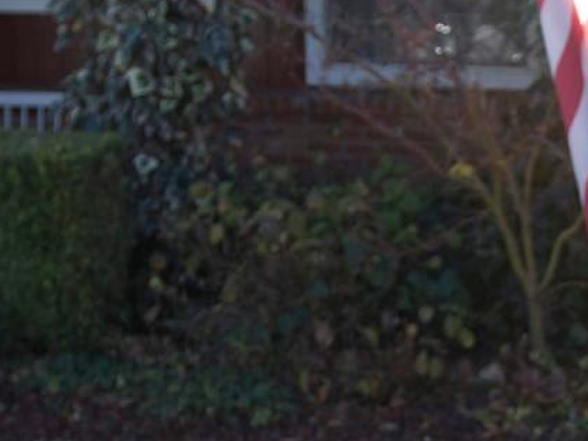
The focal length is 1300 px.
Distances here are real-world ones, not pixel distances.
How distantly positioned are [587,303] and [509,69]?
3.00ft

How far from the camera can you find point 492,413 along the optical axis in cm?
420

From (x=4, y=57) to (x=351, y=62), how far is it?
3.27m

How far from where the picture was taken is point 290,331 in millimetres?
4512

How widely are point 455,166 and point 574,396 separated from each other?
0.87 m

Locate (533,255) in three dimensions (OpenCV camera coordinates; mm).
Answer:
(862, 124, 4571)

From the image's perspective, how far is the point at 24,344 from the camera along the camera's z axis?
5.13 m

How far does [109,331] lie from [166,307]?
22 cm

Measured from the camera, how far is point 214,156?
518cm

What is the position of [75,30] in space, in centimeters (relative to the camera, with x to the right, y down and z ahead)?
(-80, -73, 524)

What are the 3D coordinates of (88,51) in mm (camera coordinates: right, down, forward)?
(-781, -670, 5405)

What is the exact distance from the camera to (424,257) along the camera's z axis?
4.61 metres

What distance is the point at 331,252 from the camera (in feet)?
14.6

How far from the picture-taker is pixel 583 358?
14.8ft

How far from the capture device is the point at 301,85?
5.91 metres

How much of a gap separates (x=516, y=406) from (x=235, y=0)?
6.10 feet

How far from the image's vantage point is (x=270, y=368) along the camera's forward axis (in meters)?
4.61

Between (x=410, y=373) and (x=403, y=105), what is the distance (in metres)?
1.00
